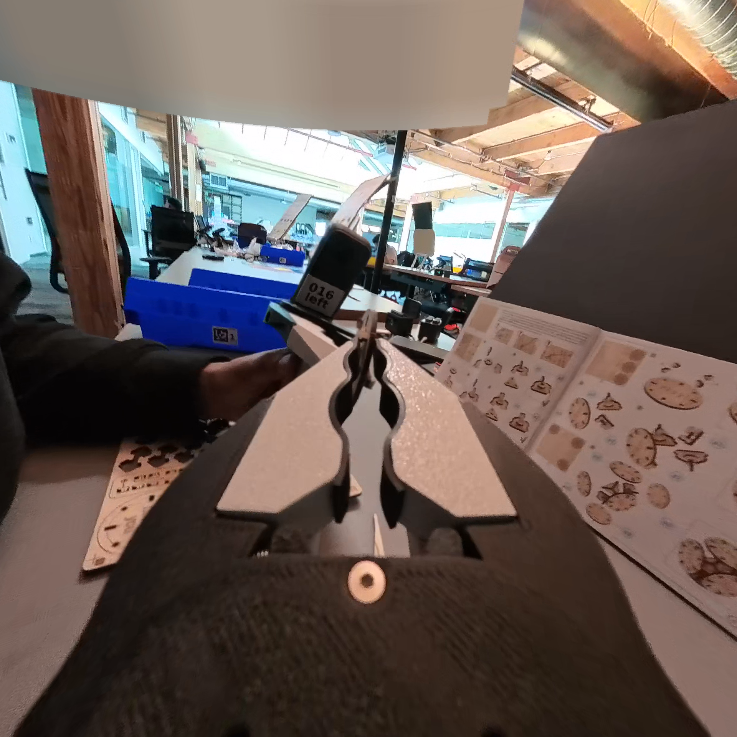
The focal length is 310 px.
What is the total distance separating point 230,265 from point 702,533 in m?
1.64

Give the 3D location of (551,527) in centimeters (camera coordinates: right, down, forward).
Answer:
(3.6, 3.2, 6.2)

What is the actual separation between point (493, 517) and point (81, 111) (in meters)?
2.08

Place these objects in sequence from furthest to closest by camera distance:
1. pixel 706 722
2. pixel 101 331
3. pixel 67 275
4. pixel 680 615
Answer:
pixel 101 331
pixel 67 275
pixel 680 615
pixel 706 722

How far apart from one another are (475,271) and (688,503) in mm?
3627

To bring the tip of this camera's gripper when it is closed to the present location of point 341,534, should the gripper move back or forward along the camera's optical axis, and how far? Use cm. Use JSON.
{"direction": "forward", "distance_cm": 7.7}

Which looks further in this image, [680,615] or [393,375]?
[680,615]

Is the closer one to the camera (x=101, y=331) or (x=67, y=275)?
(x=67, y=275)

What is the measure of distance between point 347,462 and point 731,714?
10.61 inches

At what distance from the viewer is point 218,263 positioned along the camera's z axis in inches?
57.63

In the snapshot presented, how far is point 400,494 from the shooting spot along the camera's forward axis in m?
0.07

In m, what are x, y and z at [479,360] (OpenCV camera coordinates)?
(0.152, -0.011, 0.423)

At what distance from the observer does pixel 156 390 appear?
27.8 cm

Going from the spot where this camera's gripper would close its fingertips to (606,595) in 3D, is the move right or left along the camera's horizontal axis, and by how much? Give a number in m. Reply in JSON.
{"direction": "right", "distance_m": 0.040}

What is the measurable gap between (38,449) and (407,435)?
0.34 metres

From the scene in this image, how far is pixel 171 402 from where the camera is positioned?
283 millimetres

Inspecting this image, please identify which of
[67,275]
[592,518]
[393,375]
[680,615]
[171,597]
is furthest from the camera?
[67,275]

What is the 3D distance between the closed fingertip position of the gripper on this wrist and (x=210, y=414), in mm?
215

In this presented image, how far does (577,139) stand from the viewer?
15.719 feet

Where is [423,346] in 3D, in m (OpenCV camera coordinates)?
(0.115, -0.045, 0.647)

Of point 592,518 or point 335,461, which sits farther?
point 592,518

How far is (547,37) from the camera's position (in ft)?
7.72

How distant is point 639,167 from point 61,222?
205.2 cm

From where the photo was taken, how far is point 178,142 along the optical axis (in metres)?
4.82

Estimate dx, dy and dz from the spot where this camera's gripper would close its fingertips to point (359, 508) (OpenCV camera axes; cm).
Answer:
(-0.7, 13.0, 10.2)

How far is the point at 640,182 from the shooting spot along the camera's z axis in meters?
0.36

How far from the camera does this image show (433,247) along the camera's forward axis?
2.79 meters
